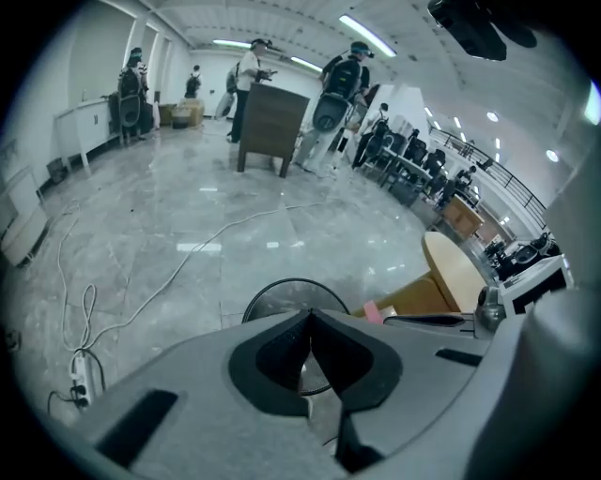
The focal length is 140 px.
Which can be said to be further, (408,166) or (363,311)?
(408,166)

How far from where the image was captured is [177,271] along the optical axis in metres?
0.433

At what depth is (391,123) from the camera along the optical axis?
124.11 inches

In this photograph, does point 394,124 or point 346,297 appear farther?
point 394,124

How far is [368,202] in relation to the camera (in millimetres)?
1641

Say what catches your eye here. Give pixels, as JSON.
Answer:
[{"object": "round black bin", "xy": [293, 280]}]

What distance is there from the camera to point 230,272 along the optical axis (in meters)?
0.523

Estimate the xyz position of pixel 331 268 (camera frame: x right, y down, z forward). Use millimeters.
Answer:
(136, 151, 721)

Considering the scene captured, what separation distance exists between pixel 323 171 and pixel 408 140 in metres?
2.792

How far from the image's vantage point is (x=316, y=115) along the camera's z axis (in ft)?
3.957

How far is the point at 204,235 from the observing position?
0.588 metres

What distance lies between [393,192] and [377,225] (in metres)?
2.048

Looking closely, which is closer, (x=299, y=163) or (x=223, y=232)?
(x=223, y=232)

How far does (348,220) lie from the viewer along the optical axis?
1.134m

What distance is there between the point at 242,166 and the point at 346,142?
314.5cm

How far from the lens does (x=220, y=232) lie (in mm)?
635

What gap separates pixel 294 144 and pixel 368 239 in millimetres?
996

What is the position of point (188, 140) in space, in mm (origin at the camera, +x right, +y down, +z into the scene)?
(-1634, -1390, 1398)
